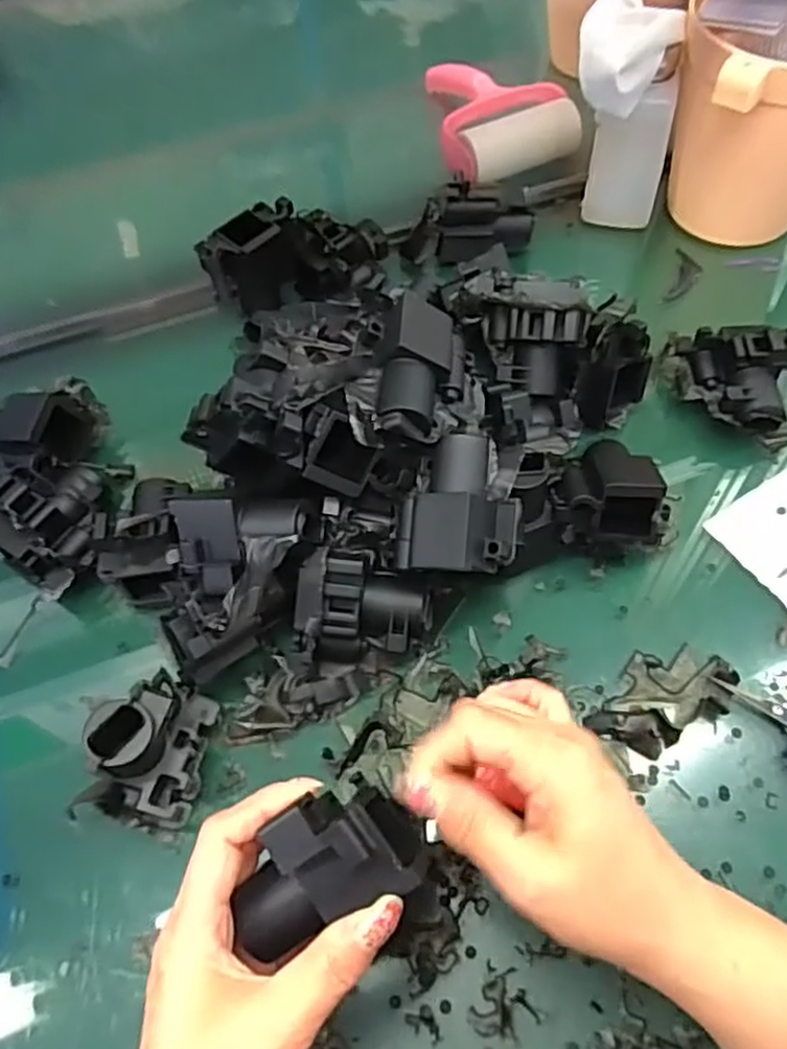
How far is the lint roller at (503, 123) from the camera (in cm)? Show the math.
Opposite edges: (439, 132), (583, 132)
Actual size ≈ 12.5 cm
Apparent size = 583 - 439 = 144 px
Focal length ≈ 730 px
Distance = focal length · actual size / apparent size = 730 · 12.5 / 144 = 63.4 cm
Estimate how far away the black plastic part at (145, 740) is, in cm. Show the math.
Opposite edges: (162, 668), (131, 821)
Actual size ≈ 7.5 cm
Apparent size = √((162 - 131)² + (821 - 668)²) = 156 px
Distance = focal length · actual size / apparent size = 730 · 7.5 / 156 = 35.1 cm
